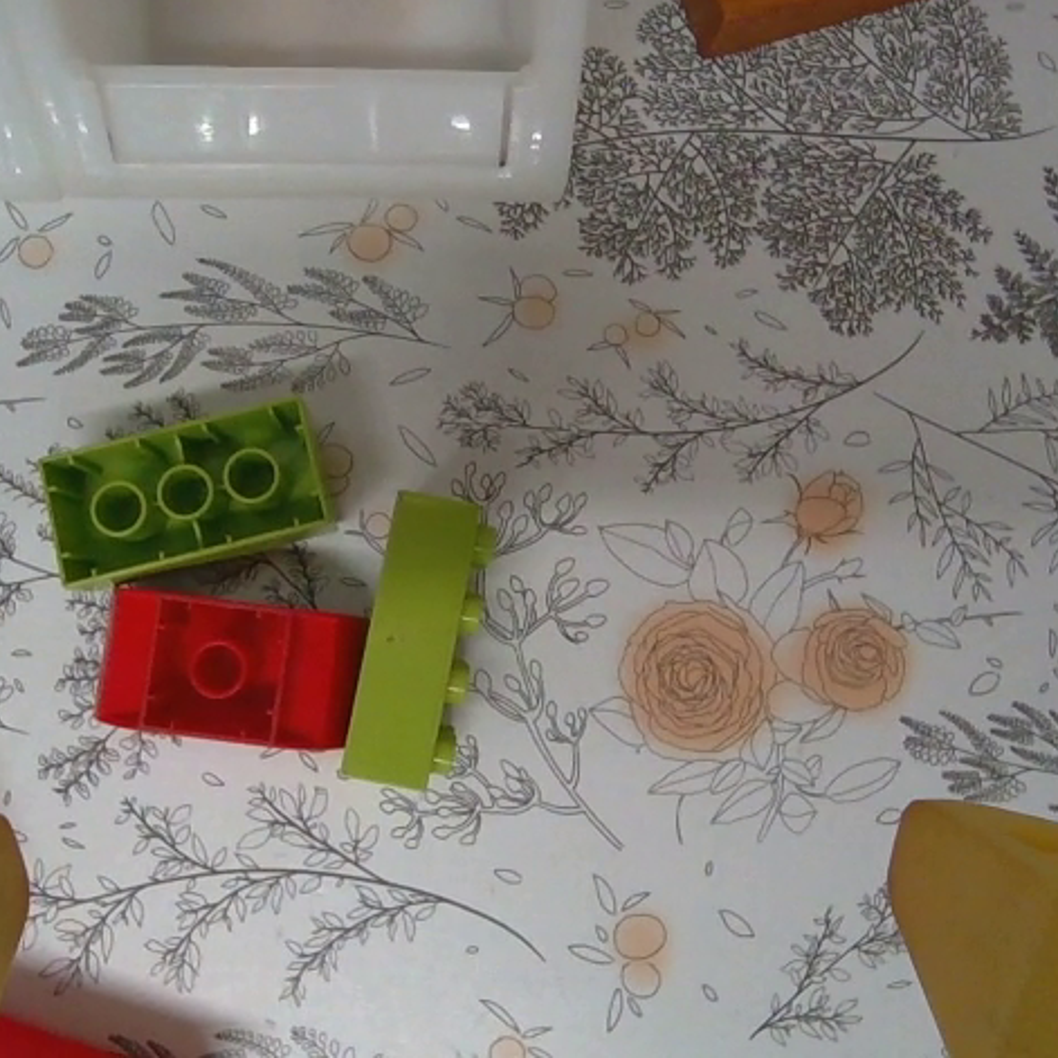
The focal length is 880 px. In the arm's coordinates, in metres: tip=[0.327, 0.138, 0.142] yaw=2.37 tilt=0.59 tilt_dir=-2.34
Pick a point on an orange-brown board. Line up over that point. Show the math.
Orange-brown board: at (735, 14)
Spot straight below the gripper: (455, 752)
Offset right in the picture: about 0.076 m
Offset up in the picture: about 0.184 m
Picture right, in the arm's axes = (cos(yaw), sin(yaw)) = (cos(2.37), sin(2.37)) = (-0.717, 0.697)
Picture up, in the arm's axes = (-sin(yaw), cos(yaw)) = (-0.697, -0.717)
Move = offset right * picture right + offset up * picture up = 0.076 * (-0.717, 0.697) + 0.184 * (-0.697, -0.717) = (-0.183, -0.079) m
New position = tip + move = (0.327, 0.138) + (-0.183, -0.079) = (0.144, 0.059) m
Length of the move = sqrt((-0.183)^2 + (-0.079)^2) = 0.199 m
Lined up before the move (within 0.02 m)? 0.199 >= 0.02, so no
